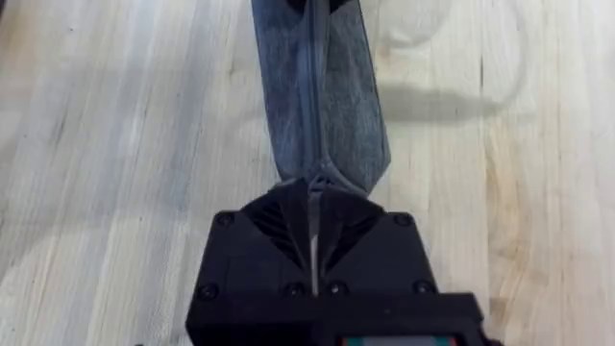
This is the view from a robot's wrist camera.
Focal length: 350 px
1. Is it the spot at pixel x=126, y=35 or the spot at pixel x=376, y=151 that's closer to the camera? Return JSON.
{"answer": "spot at pixel x=376, y=151"}
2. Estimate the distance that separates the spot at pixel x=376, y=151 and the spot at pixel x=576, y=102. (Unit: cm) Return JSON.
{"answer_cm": 19.5}
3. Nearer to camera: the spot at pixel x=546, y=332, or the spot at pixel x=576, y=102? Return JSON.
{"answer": "spot at pixel x=546, y=332"}
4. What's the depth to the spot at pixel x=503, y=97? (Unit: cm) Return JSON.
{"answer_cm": 29.5}
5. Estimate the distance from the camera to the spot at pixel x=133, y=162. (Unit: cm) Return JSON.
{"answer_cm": 26.9}
